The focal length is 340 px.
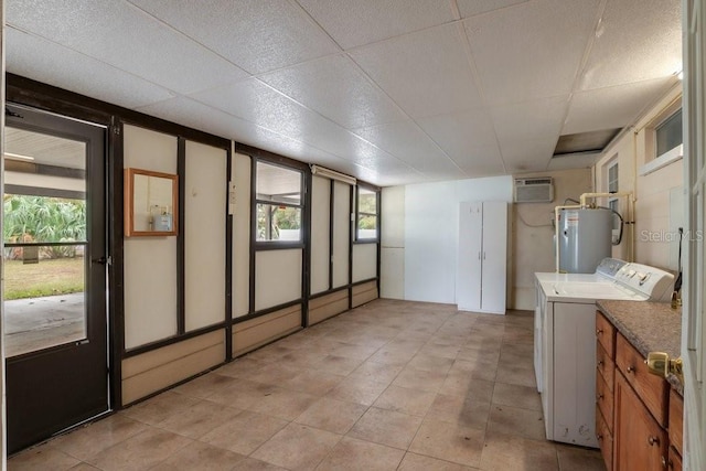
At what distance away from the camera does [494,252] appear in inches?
230

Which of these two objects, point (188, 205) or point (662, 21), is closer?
point (662, 21)

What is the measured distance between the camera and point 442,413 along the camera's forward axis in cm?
265

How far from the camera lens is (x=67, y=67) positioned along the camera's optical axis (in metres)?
2.04

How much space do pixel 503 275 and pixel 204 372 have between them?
4744mm

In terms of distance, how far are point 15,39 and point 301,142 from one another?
7.73 ft

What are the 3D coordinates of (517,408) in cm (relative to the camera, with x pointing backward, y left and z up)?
(-271, -130, -137)

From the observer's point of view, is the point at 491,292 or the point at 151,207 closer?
the point at 151,207

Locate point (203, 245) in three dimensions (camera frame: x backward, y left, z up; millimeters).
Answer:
(-3404, 1484, -99)

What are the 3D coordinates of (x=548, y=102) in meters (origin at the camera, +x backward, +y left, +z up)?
(-2.63, -1.50, 1.02)

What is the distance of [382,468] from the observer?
6.66 feet

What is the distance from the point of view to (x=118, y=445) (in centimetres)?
224

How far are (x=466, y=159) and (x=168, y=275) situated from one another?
3.84m

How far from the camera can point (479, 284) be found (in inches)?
235

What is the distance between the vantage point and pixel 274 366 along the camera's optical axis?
11.6 ft

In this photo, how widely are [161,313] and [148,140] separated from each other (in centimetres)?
149

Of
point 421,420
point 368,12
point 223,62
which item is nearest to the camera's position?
point 368,12

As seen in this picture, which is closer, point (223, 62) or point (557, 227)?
point (223, 62)

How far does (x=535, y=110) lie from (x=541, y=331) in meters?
1.80

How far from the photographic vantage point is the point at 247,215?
156 inches

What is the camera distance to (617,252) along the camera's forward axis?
3.70 metres

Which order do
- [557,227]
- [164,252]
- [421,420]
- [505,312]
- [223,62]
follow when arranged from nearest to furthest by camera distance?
[223,62]
[421,420]
[164,252]
[557,227]
[505,312]

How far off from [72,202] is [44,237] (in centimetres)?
30
